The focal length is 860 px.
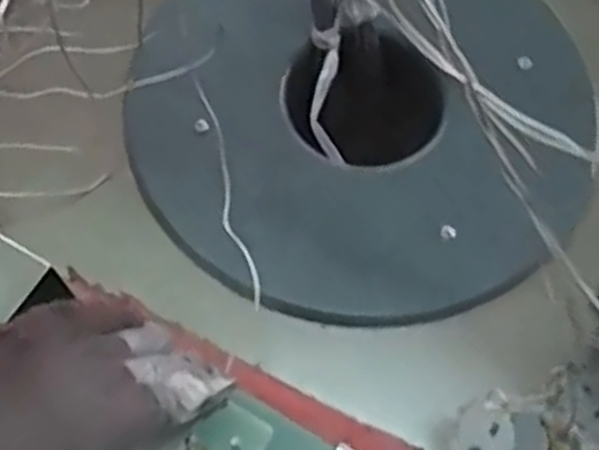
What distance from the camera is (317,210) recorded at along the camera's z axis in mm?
555

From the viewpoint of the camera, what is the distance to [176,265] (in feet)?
1.88

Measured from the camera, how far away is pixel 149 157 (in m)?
0.57

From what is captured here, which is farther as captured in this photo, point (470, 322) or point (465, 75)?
point (470, 322)

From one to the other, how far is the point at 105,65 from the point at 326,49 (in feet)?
0.49

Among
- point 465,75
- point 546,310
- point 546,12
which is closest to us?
point 465,75

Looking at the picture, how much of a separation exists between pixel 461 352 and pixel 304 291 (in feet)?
0.35

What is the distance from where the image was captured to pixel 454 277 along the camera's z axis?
53.1 centimetres

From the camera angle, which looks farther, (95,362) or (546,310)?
(546,310)

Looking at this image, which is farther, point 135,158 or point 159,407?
point 135,158

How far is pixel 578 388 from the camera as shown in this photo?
0.48 metres

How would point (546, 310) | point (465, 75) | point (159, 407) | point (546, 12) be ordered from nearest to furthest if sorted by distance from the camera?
point (465, 75) → point (159, 407) → point (546, 310) → point (546, 12)

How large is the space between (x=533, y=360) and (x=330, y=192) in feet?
0.54

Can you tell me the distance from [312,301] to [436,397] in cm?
9.9

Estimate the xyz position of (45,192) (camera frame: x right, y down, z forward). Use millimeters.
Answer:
(-162, -21, 561)

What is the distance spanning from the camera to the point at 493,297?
54.0cm

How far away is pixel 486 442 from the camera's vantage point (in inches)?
17.53

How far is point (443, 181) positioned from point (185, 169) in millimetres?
169

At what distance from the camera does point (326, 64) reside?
59.9 centimetres

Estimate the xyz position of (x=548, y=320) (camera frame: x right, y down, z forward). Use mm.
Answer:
(153, 58, 524)

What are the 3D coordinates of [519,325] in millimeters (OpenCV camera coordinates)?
(136, 63, 531)

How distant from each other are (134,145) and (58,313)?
175 mm

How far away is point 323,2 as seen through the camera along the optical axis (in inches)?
22.98
